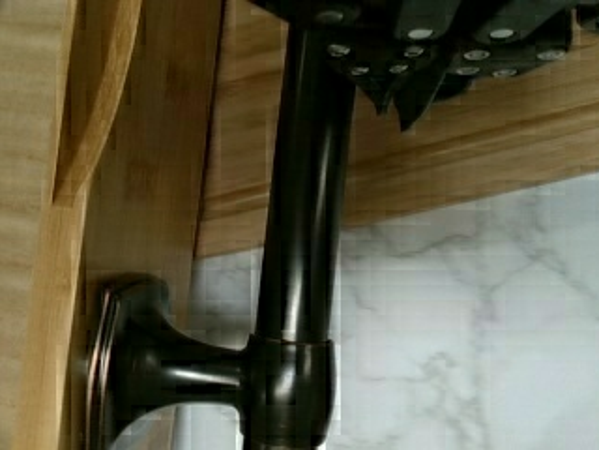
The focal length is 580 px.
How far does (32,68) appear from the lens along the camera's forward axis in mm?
239

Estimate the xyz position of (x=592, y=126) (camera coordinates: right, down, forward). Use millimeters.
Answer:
(117, -39, 235)

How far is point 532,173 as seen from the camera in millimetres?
240

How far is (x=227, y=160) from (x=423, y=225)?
8.8cm

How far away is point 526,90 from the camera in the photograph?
237mm

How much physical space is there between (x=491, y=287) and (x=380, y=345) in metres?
0.05

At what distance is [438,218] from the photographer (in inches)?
9.68

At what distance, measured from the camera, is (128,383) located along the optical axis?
0.506ft

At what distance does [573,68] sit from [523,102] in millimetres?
23

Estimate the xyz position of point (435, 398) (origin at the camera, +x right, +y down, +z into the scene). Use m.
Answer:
(0.056, 0.072, 0.244)

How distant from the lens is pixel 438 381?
0.801ft

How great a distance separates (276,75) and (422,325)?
0.12 m

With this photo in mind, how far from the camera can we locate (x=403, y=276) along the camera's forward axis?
0.812ft

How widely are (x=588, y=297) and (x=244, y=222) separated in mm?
144

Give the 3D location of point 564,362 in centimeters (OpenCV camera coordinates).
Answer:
(10.7, 5.6, 23.9)

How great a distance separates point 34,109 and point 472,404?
0.22m

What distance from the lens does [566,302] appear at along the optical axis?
0.789 feet

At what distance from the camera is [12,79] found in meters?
0.24
